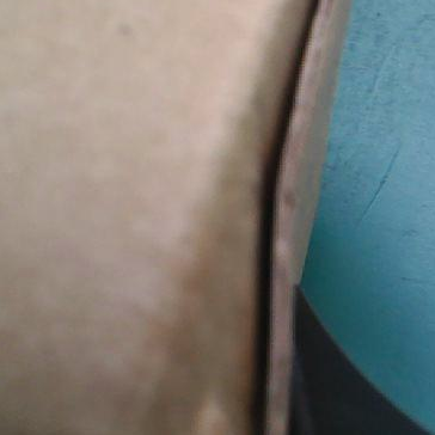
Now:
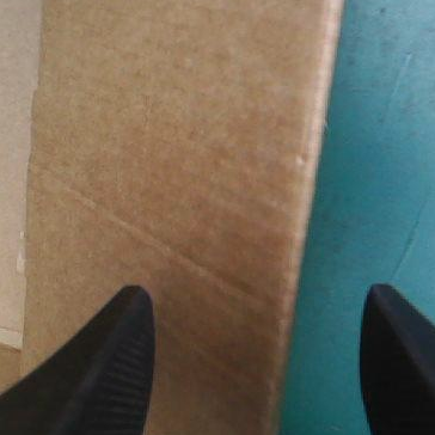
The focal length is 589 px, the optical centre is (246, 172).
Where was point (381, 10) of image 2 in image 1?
[373, 14]
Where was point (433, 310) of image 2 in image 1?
[398, 239]
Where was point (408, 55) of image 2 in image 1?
[390, 45]
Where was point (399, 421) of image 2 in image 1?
on the gripper
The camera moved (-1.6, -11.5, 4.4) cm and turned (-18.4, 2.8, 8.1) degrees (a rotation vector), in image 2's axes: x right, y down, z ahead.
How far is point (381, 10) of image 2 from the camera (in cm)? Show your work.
Same point in image 1: (373, 14)
Lens distortion: small
With the camera's turn undone = (373, 14) rotated by (18.4, -2.8, -8.1) degrees = (319, -231)
Parallax in y = -231 - 10 = -241 px
Pixels from centre = -231 - 172 = -403 px
Depth = (focal length * move down - pixels from centre * move ahead) / parallax = (589 * (-11.5) - (-403) * 4.4) / (-241) = (-6773.5 - (-1773.2)) / (-241) = -5000.3 / (-241) = 20.7 cm
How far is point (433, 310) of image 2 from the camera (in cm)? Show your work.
Same point in image 1: (398, 239)
Lens distortion: small
With the camera's turn undone = (398, 239) rotated by (18.4, -2.8, -8.1) degrees = (365, 28)
Parallax in y = 28 - 310 = -282 px
Pixels from centre = 28 - 172 = -144 px
Depth = (focal length * move down - pixels from centre * move ahead) / parallax = (589 * (-11.5) - (-144) * 4.4) / (-282) = (-6773.5 - (-633.6)) / (-282) = -6139.9 / (-282) = 21.8 cm
